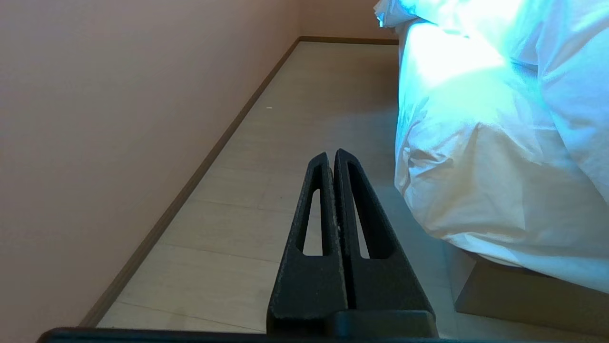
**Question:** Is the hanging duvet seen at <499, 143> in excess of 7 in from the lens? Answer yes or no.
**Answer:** yes

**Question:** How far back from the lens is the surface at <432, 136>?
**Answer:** 19.5 in

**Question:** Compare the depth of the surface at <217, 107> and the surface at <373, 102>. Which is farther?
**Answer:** the surface at <373, 102>

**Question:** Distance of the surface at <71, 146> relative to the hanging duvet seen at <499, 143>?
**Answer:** 33.4 in

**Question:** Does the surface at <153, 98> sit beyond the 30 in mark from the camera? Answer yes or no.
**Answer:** yes

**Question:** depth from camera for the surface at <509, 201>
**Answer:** 18.2 in

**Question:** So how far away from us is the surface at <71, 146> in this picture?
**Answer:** 27.4 in

